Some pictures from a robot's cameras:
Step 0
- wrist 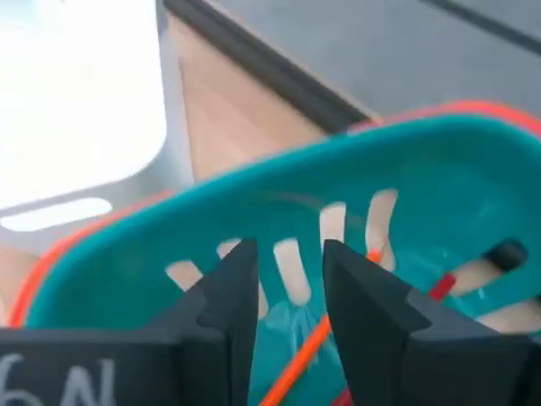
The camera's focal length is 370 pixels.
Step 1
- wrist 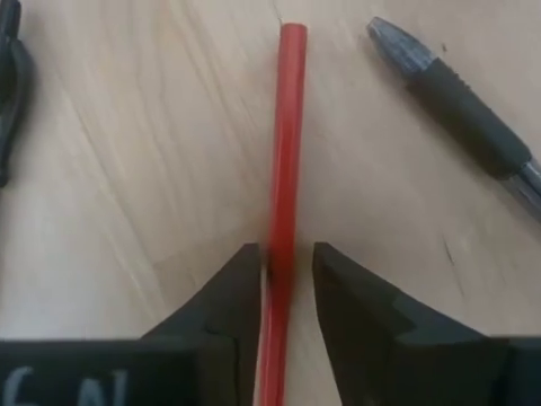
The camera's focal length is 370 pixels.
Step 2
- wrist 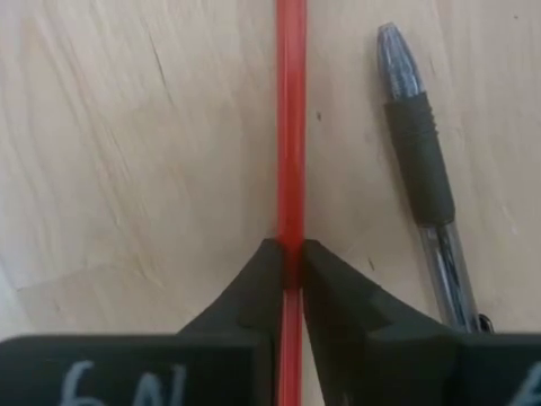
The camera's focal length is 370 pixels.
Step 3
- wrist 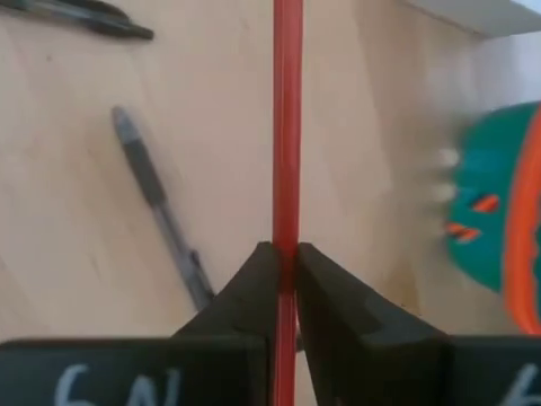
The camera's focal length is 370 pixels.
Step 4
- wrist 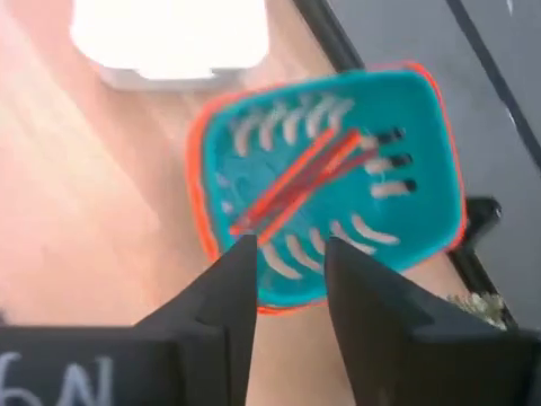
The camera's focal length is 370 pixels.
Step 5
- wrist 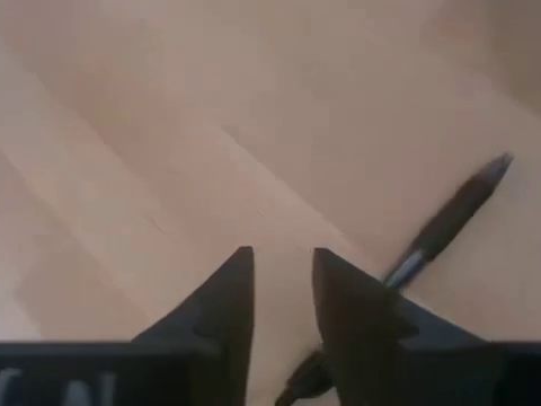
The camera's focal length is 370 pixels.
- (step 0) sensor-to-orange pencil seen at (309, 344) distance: 7.9 inches
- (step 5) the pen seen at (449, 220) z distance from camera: 6.3 inches
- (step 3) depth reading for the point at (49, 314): 7.5 inches
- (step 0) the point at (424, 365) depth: 2.2 inches
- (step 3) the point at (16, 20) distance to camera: 6.5 inches
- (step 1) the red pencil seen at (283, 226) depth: 4.1 inches
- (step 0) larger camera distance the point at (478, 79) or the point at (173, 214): the point at (478, 79)
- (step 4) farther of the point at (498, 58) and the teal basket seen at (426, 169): the point at (498, 58)
